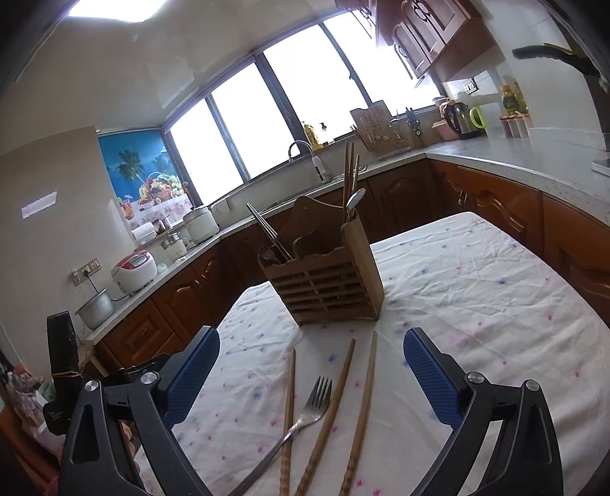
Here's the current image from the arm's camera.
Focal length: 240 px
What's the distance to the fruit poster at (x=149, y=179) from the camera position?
176.6 centimeters
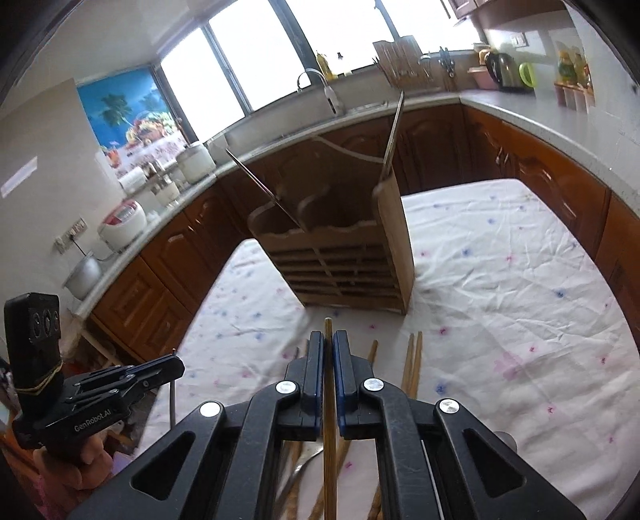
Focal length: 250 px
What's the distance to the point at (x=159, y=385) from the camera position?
14.5 centimeters
